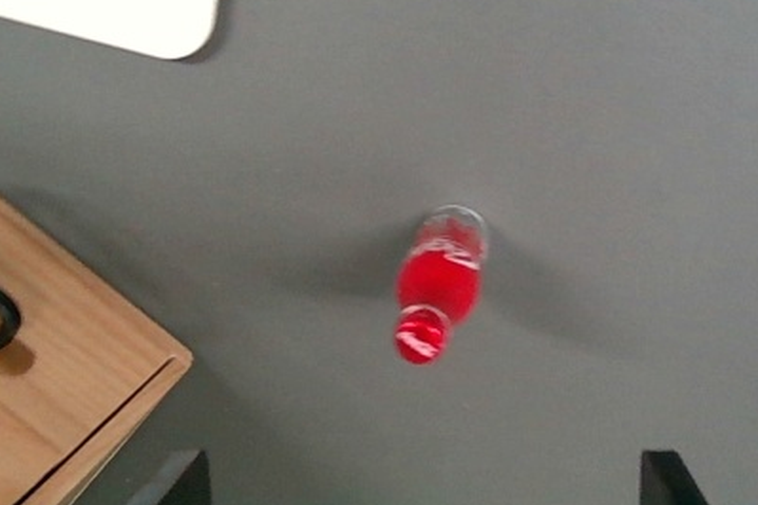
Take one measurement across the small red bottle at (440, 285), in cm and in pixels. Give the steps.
Physical size ≈ 5.1 cm
Opposite edges: (399, 272), (475, 297)
Size in pixels = √((475 − 399)² + (297 − 272)²) = 80 px
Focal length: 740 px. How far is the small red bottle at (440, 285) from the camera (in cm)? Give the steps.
Depth = focal length × physical size / size in pixels = 740 × 5.1 / 80 = 47.2 cm
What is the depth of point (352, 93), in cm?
55.4
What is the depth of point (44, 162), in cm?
58.8
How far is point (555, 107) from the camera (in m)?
0.547
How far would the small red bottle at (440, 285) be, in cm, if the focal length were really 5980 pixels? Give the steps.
Depth = focal length × physical size / size in pixels = 5980 × 5.1 / 80 = 381.2 cm
